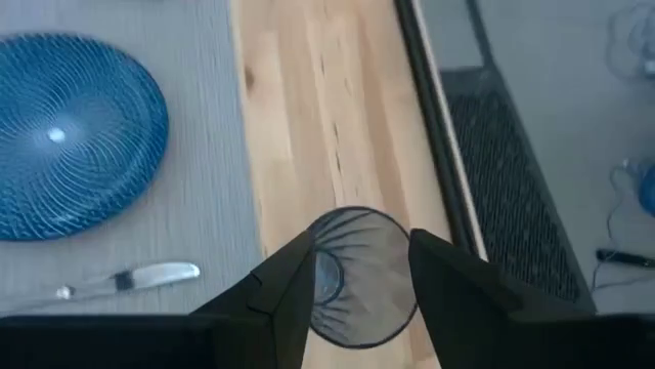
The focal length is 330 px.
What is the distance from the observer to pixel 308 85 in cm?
42.2

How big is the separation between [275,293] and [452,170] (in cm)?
39.9

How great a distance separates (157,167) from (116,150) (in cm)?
4.5

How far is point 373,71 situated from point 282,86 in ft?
0.415

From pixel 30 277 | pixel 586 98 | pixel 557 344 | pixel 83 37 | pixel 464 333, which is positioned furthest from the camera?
pixel 586 98

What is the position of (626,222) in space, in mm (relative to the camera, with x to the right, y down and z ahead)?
(1287, 158, 1418)

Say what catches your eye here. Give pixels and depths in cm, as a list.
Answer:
- cup (358,309): 36.0 cm

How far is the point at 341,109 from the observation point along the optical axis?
1.387 feet

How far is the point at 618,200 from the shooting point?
4.722 feet

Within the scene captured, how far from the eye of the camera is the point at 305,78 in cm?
42.4

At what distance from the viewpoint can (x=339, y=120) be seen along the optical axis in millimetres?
418

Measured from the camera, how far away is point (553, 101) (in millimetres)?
1495

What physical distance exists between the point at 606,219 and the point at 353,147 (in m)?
1.522

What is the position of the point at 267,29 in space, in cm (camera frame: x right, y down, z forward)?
(-7.9, -20.4, 43.1)

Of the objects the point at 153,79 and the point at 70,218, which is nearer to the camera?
the point at 70,218

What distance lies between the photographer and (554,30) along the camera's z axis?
1.627 m

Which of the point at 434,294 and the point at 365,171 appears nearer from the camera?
the point at 434,294

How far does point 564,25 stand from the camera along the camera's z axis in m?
1.651
